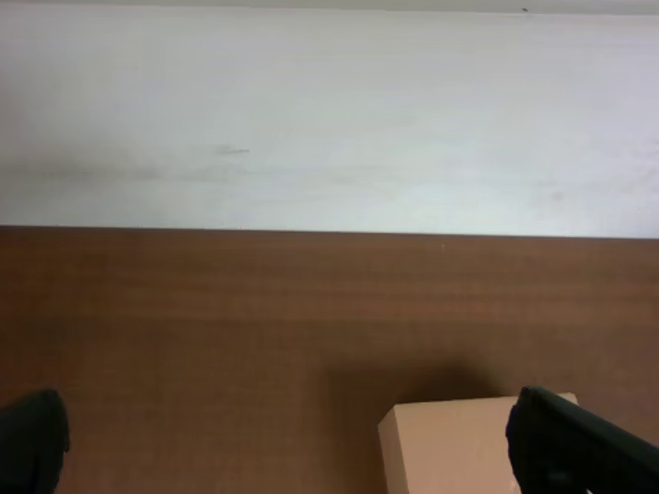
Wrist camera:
pixel 74,232 vs pixel 120,171 nearer camera: pixel 120,171
pixel 642,236 vs pixel 256,79 nearer camera: pixel 256,79
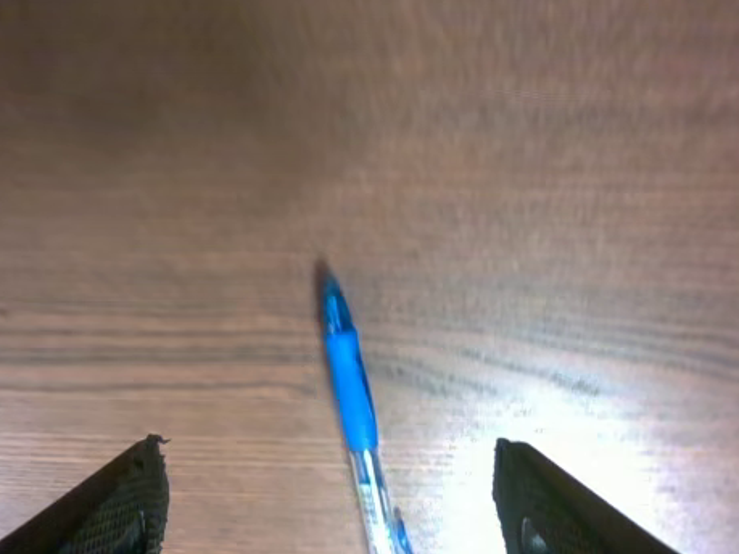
pixel 548,58 vs pixel 255,527 nearer camera: pixel 548,58
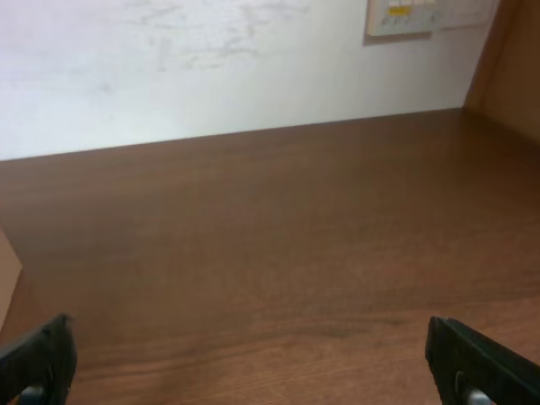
pixel 309,116 vs pixel 161,218 nearer camera: pixel 161,218
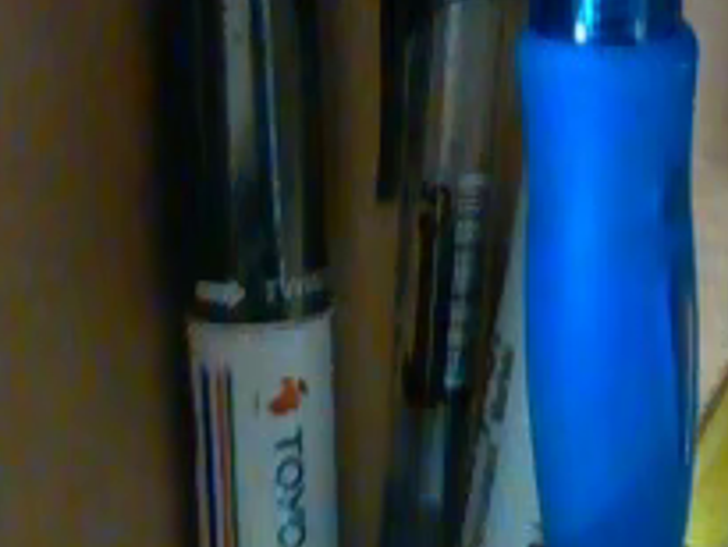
pixel 44,118 vs pixel 704,428 nearer camera: pixel 44,118
